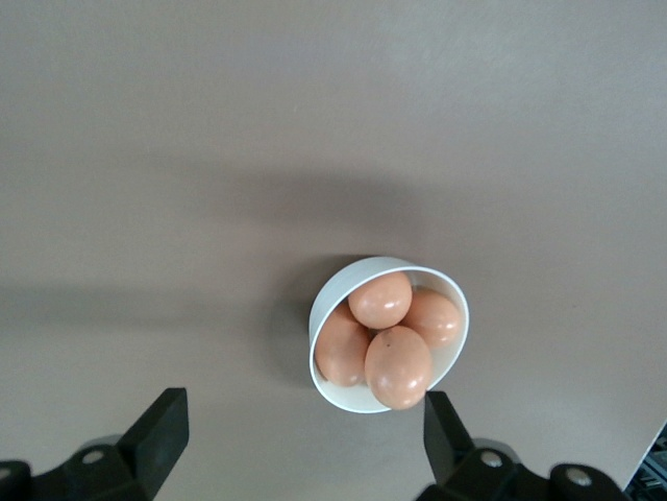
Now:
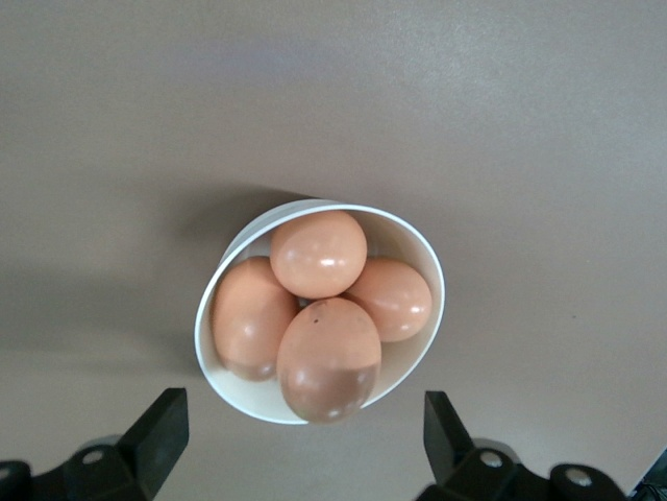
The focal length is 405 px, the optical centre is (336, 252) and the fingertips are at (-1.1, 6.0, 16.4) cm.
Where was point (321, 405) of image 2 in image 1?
[399, 397]
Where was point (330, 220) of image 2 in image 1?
[388, 278]
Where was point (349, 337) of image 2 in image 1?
[410, 353]
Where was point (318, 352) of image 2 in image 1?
[393, 364]
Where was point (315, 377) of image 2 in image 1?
[393, 380]
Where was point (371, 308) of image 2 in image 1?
[420, 329]
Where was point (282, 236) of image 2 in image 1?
[358, 292]
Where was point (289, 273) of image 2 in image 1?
[365, 315]
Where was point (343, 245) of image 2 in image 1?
[397, 292]
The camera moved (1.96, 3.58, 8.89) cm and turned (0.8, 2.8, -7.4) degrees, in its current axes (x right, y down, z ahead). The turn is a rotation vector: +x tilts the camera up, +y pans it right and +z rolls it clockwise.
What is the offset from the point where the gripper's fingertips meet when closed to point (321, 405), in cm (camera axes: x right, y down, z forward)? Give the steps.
Match in image 1: (399, 397)
Lens distortion: small
Without the rotation = (399, 397) rotated by (-0.8, -2.8, 7.4) degrees = (360, 408)
Disparity in x = 360 - 321 = 39 px
Pixels from centre = 360 - 336 = 24 px
Depth = (focal length * move right - pixels from centre * move ahead) / disparity = (405 * 1.96 - 24 * 8.89) / 39 = (793.8 - 213.36) / 39 = 580.44 / 39 = 14.9 cm
Right of the camera = (x - centre x) * depth / focal length = (321 - 336) * 14.9 / 405 = -0.6 cm
Down from the camera = (y - centre y) * depth / focal length = (405 - 252) * 14.9 / 405 = 5.6 cm
Offset = (right, down, depth) - fingertips = (-0.6, 5.6, 14.9) - (-1.1, 6.0, 16.4) = (0.5, -0.4, -1.5) cm
Would closing now pinch that exact spot? yes
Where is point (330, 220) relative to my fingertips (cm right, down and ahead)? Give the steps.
Match in image 1: (388, 278)
Lens distortion: small
Without the rotation = (388, 278) rotated by (-0.8, -2.8, 7.4) degrees = (364, 289)
Disparity in y = 289 - 220 = 69 px
Pixels from centre = 289 - 252 = 37 px
Depth = (focal length * move down - pixels from centre * move ahead) / disparity = (405 * 3.58 - 37 * 8.89) / 69 = (1449.9 - 328.93) / 69 = 1120.97 / 69 = 16.2 cm
Right of the camera = (x - centre x) * depth / focal length = (330 - 336) * 16.2 / 405 = -0.2 cm
Down from the camera = (y - centre y) * depth / focal length = (220 - 252) * 16.2 / 405 = -1.3 cm
Offset = (right, down, depth) - fingertips = (-0.2, -1.3, 16.2) - (-1.1, 6.0, 16.4) = (0.9, -7.3, -0.2) cm
Would closing now pinch that exact spot? no
